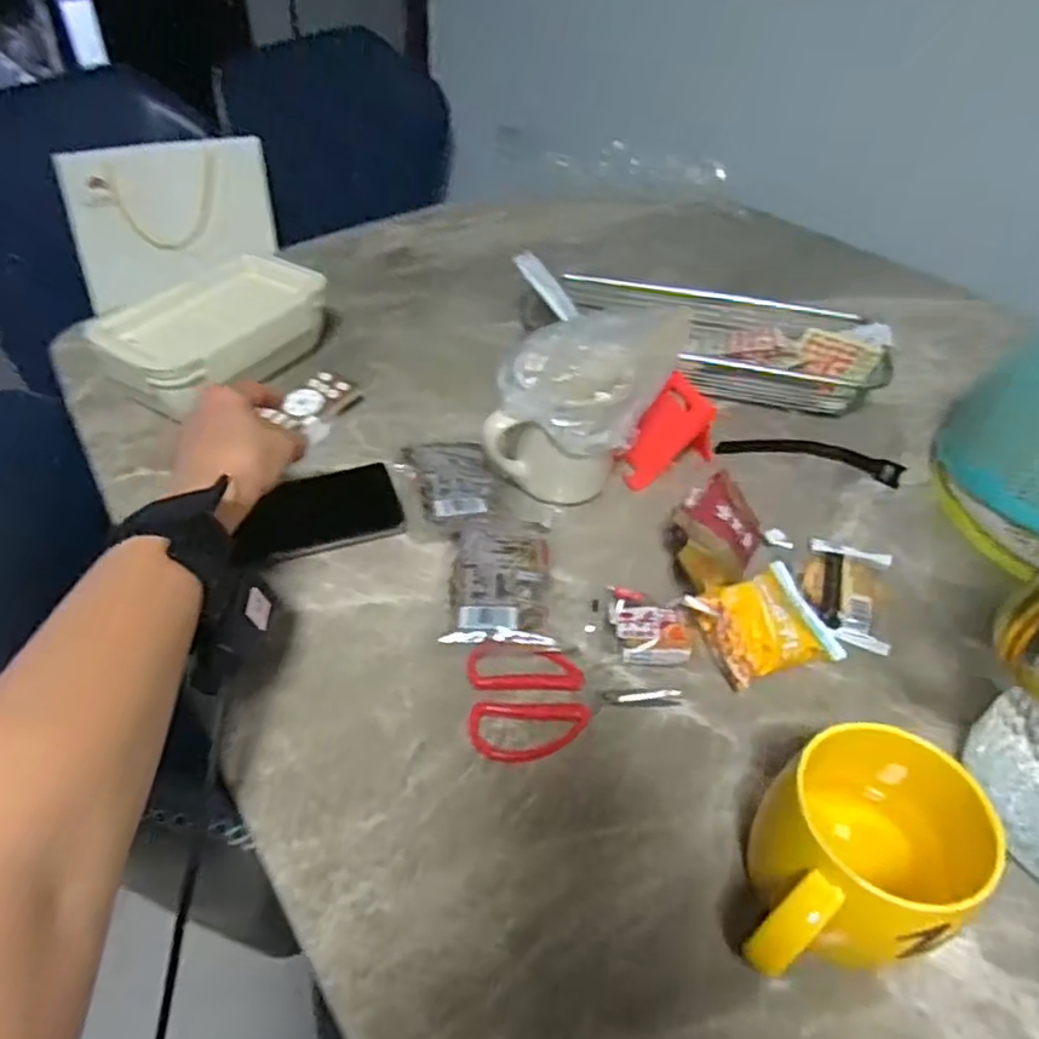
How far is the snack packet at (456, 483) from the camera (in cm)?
56.9
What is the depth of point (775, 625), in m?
0.444
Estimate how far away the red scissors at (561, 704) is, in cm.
44.1
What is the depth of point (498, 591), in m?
0.483
